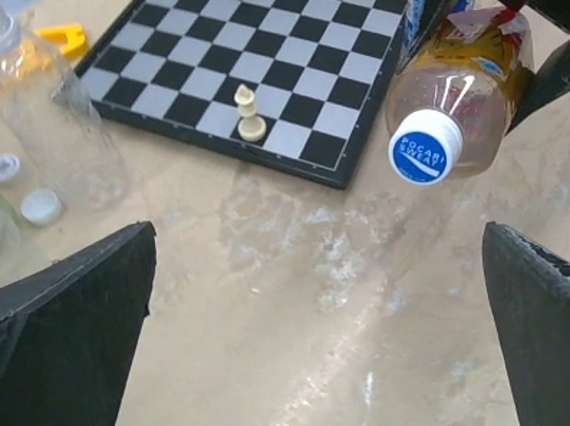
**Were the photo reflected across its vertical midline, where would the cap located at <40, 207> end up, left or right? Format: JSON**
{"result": "right"}

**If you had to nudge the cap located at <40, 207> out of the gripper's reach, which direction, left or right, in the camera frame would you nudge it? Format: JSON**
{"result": "left"}

